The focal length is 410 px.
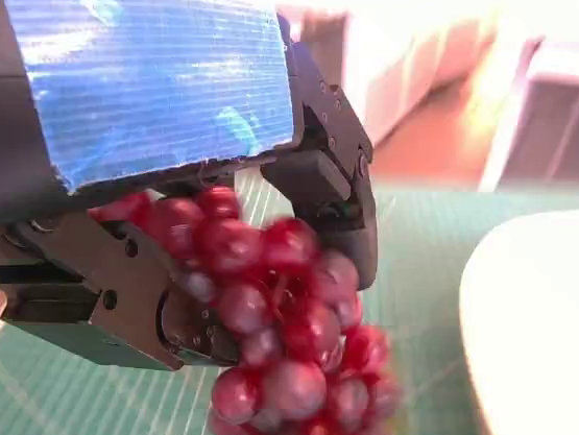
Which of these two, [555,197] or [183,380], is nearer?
[183,380]

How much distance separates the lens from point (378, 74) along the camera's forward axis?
71.25 inches

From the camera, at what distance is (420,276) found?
330 millimetres

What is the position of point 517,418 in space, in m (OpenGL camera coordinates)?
(0.127, -0.112, -0.222)

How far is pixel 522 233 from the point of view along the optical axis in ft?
0.880

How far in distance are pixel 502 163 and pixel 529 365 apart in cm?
134.8

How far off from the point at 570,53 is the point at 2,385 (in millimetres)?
1500

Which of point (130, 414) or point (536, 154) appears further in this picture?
point (536, 154)

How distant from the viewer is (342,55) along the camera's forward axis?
1.604 meters

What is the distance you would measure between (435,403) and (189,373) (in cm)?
15.1

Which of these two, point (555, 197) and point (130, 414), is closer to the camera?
point (130, 414)

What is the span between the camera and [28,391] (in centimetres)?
24.7

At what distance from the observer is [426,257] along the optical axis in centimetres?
34.9

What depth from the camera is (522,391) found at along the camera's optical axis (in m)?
0.236

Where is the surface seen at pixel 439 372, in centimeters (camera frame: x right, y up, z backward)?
(9.5, -9.8, -25.4)

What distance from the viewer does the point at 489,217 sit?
0.396m

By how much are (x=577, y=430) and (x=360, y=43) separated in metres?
1.593

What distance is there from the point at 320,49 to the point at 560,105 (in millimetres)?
830

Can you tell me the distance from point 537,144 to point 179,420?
1.542 m

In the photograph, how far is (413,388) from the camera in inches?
9.70

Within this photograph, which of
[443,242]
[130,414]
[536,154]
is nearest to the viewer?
[130,414]

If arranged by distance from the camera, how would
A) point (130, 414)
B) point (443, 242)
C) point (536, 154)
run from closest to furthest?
1. point (130, 414)
2. point (443, 242)
3. point (536, 154)

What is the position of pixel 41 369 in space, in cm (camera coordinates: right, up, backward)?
(-16.1, -9.9, -26.0)
